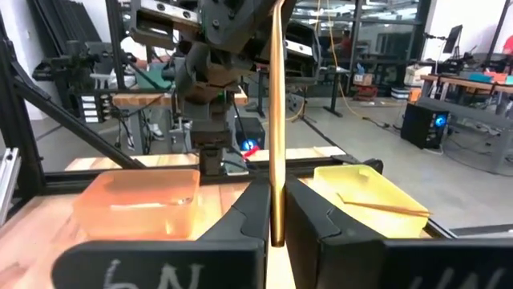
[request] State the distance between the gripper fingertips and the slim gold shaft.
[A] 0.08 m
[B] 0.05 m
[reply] [B] 0.05 m
